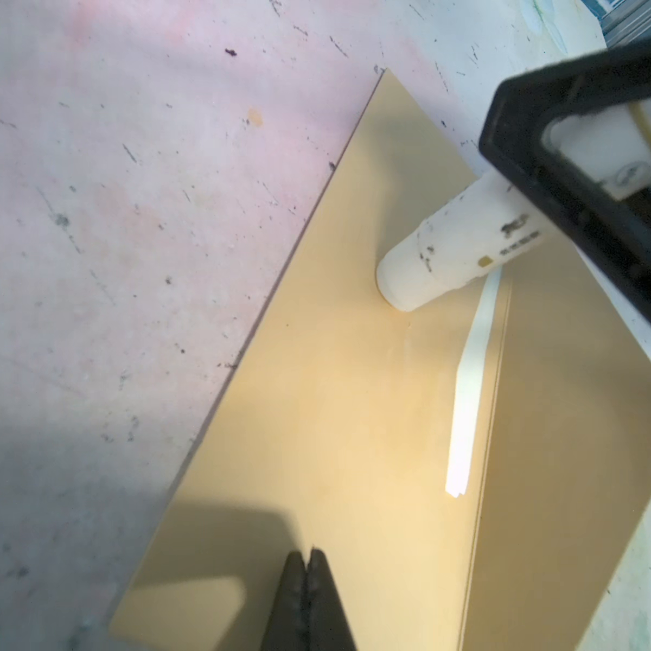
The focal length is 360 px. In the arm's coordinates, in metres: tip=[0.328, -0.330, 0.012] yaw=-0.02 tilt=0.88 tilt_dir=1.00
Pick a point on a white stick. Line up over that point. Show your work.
White stick: pixel (444, 259)
Spot straight below the gripper: (287, 562)
Error right in the picture ≈ 0.042 m
Error up in the picture ≈ 0.084 m
Picture right, in the arm's axes = (cos(yaw), sin(yaw)) = (cos(-0.02), sin(-0.02)) = (1.000, -0.020)
Picture up, in the arm's axes = (-sin(yaw), cos(yaw)) = (0.020, 1.000)
Move = error right * picture right + error up * picture up = 0.042 * (1.000, -0.020) + 0.084 * (0.020, 1.000) = (0.044, 0.083) m
Goal = tip + move = (0.328, -0.330) + (0.044, 0.083) = (0.372, -0.247) m
Distance to move = sqrt(0.044^2 + 0.083^2) = 0.094 m
Lined up before the move (within 0.02 m)? 0.094 >= 0.02, so no
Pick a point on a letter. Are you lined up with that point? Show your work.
Letter: pixel (470, 395)
Spot straight below the gripper: (287, 562)
Error right in the picture ≈ 0.087 m
Error up in the picture ≈ 0.049 m
Picture right, in the arm's axes = (cos(yaw), sin(yaw)) = (cos(-0.02), sin(-0.02)) = (1.000, -0.020)
Picture up, in the arm's axes = (-sin(yaw), cos(yaw)) = (0.020, 1.000)
Move = error right * picture right + error up * picture up = 0.087 * (1.000, -0.020) + 0.049 * (0.020, 1.000) = (0.088, 0.047) m
Goal = tip + move = (0.328, -0.330) + (0.088, 0.047) = (0.416, -0.283) m
Distance to move = sqrt(0.088^2 + 0.047^2) = 0.100 m
Lined up (within 0.02 m)? 0.100 >= 0.02, so no
